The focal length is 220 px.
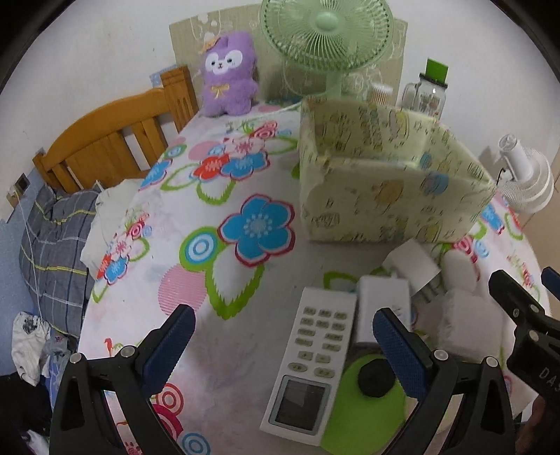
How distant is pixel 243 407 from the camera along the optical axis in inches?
5.29

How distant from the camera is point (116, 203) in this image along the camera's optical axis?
1.210 feet

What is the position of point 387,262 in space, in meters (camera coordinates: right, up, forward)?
(0.100, -0.017, 0.188)

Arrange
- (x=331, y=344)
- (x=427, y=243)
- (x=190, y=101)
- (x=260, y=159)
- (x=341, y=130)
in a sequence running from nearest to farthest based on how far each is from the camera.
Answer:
(x=331, y=344) → (x=427, y=243) → (x=341, y=130) → (x=260, y=159) → (x=190, y=101)

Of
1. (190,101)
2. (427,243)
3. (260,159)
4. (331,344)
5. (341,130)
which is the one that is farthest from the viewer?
(190,101)

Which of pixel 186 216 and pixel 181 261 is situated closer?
pixel 181 261

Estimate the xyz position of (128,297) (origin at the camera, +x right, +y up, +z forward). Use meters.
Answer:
(-0.172, -0.058, 0.189)

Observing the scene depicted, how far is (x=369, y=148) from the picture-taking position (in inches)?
10.38

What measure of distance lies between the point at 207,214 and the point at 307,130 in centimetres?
15.3

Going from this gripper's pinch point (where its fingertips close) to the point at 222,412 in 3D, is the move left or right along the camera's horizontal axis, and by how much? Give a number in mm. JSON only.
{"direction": "left", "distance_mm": 49}

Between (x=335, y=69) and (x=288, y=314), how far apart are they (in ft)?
1.26

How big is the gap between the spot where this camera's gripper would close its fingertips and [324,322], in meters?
0.04

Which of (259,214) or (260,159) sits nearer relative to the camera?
(259,214)

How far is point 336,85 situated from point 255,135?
21.4 cm

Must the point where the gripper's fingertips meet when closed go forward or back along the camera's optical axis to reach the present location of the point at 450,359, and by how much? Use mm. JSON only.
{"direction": "back", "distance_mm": 75}

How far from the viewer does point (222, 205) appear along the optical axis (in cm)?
25.6

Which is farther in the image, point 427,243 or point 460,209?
point 427,243

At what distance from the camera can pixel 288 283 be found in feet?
0.64

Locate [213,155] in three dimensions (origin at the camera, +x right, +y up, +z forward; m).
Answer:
(-0.115, 0.148, 0.325)

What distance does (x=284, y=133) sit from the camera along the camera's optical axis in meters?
0.35

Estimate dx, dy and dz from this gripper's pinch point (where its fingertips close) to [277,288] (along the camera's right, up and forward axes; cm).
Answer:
(-0.5, -0.5, 6.2)

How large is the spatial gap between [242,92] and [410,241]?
441mm

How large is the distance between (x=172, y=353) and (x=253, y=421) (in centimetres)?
10.7

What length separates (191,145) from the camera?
35.6 centimetres

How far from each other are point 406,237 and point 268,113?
1.291ft

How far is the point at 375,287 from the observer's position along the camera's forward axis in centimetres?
16.1

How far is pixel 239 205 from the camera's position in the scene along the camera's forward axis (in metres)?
0.25
